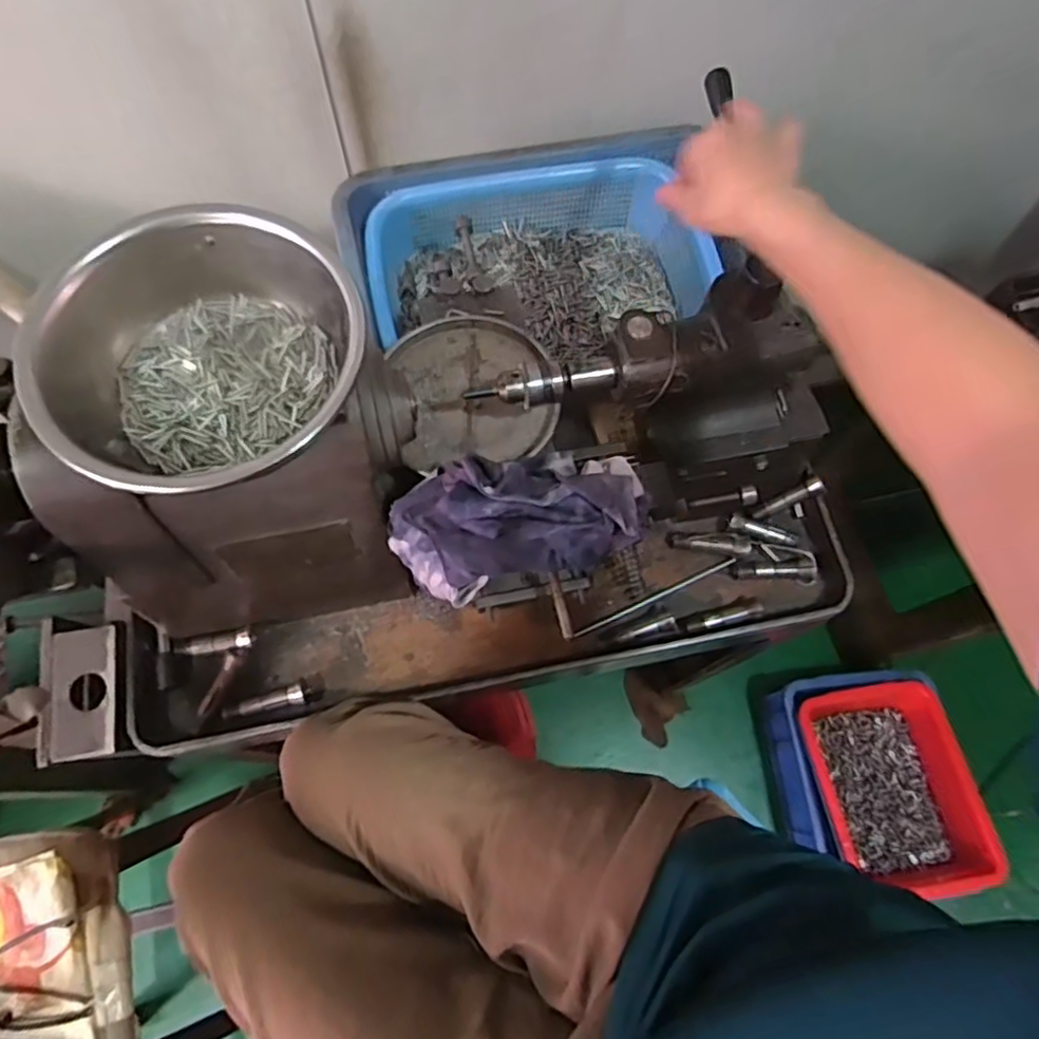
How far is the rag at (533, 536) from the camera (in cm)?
47.4
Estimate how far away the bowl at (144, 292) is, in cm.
39.9
